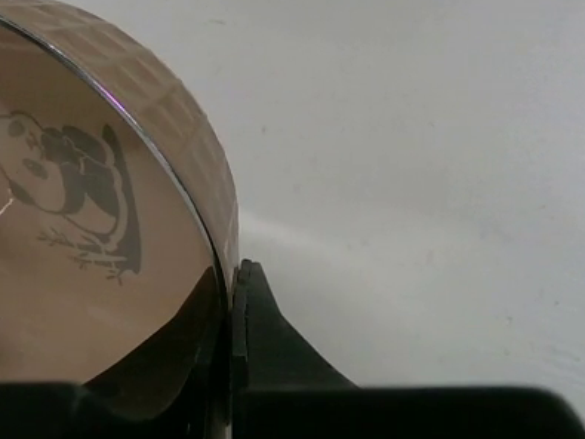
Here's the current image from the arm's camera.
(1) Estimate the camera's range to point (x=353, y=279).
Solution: 302 mm
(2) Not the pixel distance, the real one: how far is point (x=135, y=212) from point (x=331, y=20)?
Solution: 209 mm
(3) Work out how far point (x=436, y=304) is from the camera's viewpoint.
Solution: 282 mm
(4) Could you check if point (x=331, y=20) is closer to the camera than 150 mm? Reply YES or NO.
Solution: NO
